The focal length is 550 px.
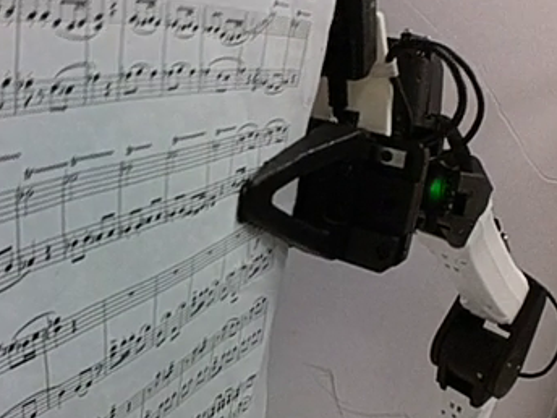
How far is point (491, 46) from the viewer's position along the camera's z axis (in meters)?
0.717

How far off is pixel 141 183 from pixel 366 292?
0.687 metres

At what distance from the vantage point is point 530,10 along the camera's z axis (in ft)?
2.306

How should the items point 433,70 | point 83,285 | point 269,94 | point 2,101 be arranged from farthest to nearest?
1. point 433,70
2. point 269,94
3. point 83,285
4. point 2,101

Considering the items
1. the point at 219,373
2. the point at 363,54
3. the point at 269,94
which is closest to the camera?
the point at 269,94

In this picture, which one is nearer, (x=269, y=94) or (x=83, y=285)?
(x=83, y=285)

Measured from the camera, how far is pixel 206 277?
0.701 feet

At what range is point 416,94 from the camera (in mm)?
334

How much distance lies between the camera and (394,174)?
27.9cm

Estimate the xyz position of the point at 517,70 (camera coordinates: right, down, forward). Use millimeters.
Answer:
(344, -196, 724)

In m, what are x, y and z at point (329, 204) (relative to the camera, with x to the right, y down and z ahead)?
(0.026, -0.002, 0.279)

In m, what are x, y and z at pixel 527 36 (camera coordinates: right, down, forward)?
(0.359, -0.243, 0.712)

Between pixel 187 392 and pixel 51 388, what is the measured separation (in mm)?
83

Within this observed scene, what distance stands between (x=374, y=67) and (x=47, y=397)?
8.77 inches

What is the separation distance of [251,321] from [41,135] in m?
0.159

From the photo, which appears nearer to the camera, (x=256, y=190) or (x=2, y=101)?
(x=2, y=101)

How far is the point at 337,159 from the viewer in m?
0.263

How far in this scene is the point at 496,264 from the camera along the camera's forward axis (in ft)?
1.567

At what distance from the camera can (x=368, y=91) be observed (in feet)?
0.947

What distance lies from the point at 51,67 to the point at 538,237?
2.642ft

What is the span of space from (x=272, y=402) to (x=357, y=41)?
71.4cm

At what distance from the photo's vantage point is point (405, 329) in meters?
0.829

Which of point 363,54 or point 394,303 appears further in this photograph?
point 394,303
